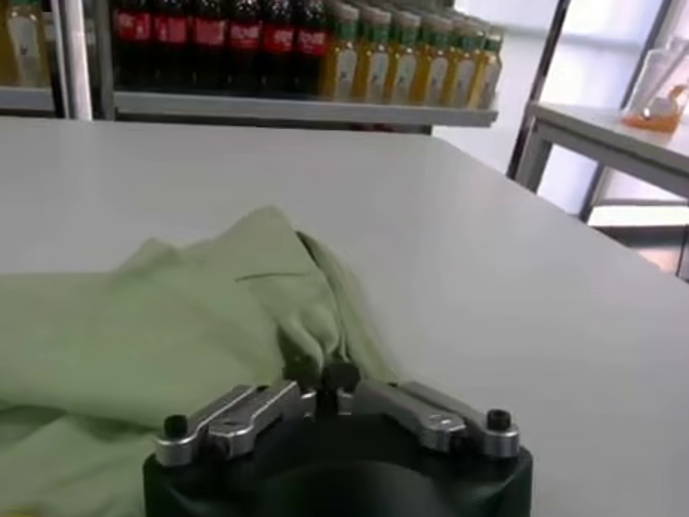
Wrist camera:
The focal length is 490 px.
Estimate the distance from the camera to the surface at column 221, row 131. Answer in cm.
55.2
Need to know if the surface at column 67, row 397 is further from the camera than the surface at column 409, row 368.
no
closer one? the surface at column 646, row 92 / the surface at column 486, row 277
surface at column 486, row 277
So how far is the surface at column 221, row 131 from the surface at column 409, row 368? Answer in cm.
40.1
whats closer to the camera the surface at column 214, row 374 or the surface at column 668, row 194
surface at column 214, row 374
how far between the surface at column 214, row 374 and the surface at column 486, row 277
Answer in cm.
20.1
I need the actual distance from the surface at column 67, row 397 to the surface at column 646, row 92, not the on-screen one. Answer in cm.
111.3
